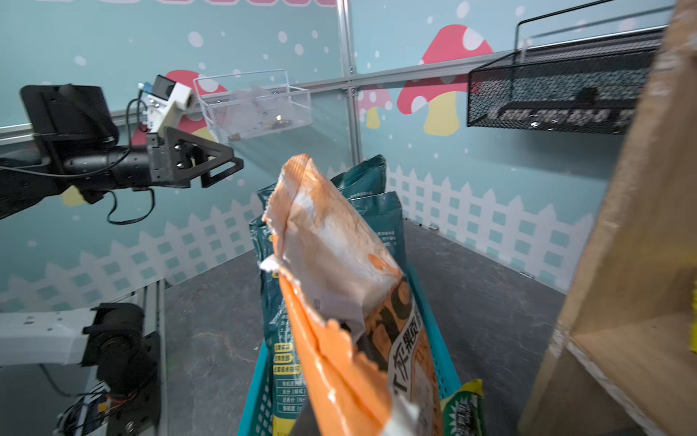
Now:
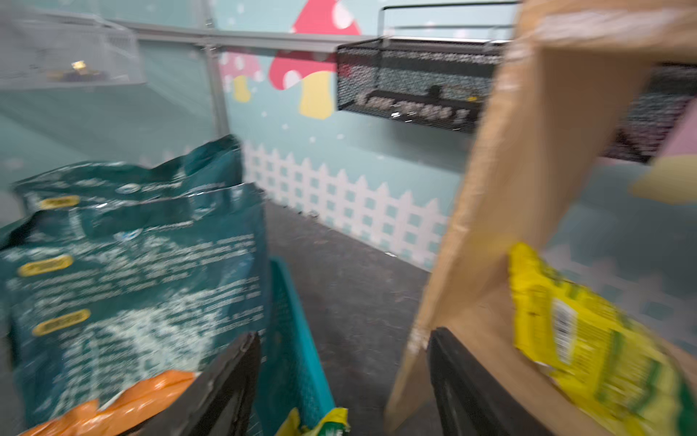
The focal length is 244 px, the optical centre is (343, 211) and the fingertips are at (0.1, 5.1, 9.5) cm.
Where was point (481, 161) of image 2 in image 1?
[632, 160]
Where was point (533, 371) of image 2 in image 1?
out of view
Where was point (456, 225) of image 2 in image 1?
[604, 221]
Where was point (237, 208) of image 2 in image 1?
[382, 210]
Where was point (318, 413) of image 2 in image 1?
[446, 393]
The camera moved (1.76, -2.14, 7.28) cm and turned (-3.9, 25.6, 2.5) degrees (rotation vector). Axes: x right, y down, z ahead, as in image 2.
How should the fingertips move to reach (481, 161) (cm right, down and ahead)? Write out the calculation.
Same point in image 1: (632, 160)
Lens distortion: small
With the camera's turn undone = (632, 160) rotated by (3.9, -25.6, -2.5) degrees = (453, 153)
Parallax in x = 453 − 481 = -28 px
Pixels from centre = 453 − 343 = 110 px
Depth = (focal length × move right − pixels from centre × move ahead) / parallax = (244 × 1.76 − 110 × 7.28) / (-28) = (429.44 − 800.8) / (-28) = -371.36 / (-28) = 13.3 cm
Right of the camera ≈ 7.5 cm
Down from the camera ≈ -2.5 cm
Offset = (right, down, depth) − fingertips = (7.5, -2.5, 13.3) − (0.1, 5.1, 9.5) = (7.4, -7.6, 3.8) cm
Between the fingers? no
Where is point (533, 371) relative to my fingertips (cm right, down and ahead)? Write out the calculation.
Same point in image 1: out of view, so can't triangulate
Estimated depth ≈ 19.3 cm
Right of the camera ≈ 15.1 cm
Down from the camera ≈ 11.9 cm
Offset = (right, down, depth) − fingertips = (15.1, 11.9, 19.3) − (0.1, 5.1, 9.5) = (15.0, 6.8, 9.8) cm
Between the fingers? no
